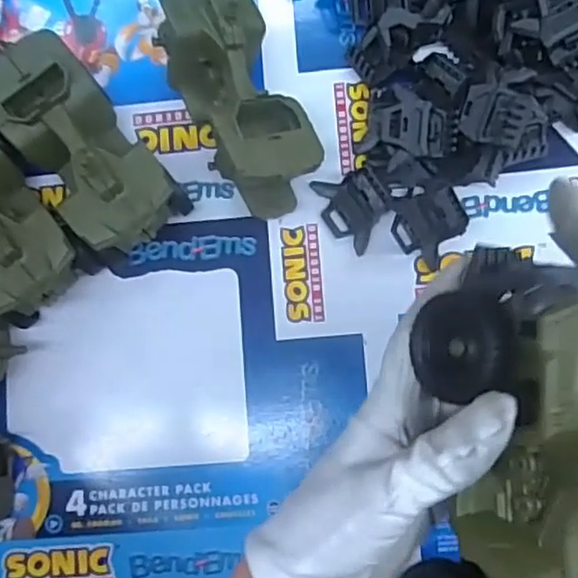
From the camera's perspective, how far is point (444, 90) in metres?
0.50

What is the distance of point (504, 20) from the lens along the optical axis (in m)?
0.49

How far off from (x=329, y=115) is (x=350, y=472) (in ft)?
1.18

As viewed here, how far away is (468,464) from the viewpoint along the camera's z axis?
0.23m

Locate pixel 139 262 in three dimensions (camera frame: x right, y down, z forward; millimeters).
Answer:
(-122, -21, 534)

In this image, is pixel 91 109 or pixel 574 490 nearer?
pixel 574 490

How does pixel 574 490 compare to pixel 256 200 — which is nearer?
pixel 574 490

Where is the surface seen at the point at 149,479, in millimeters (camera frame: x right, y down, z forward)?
(-109, 150, 508)

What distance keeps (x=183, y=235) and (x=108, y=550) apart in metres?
0.25

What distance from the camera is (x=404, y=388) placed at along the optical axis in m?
0.27

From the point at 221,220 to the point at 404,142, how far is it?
15.6 centimetres

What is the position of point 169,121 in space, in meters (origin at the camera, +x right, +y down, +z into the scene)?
(-0.100, -0.140, 0.550)

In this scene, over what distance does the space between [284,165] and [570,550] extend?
1.038 feet

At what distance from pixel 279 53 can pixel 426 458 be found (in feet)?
1.36

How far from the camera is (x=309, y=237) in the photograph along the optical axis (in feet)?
1.72

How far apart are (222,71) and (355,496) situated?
36.4 centimetres

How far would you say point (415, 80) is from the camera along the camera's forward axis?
523 mm

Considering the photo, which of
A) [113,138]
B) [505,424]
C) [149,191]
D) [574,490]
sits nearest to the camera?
[505,424]

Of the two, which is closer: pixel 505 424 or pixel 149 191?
pixel 505 424

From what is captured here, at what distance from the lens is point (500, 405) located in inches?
8.56

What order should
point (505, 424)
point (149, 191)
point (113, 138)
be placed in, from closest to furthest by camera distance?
point (505, 424) → point (149, 191) → point (113, 138)

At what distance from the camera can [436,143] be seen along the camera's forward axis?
0.50m

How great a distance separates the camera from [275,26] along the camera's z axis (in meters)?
0.56
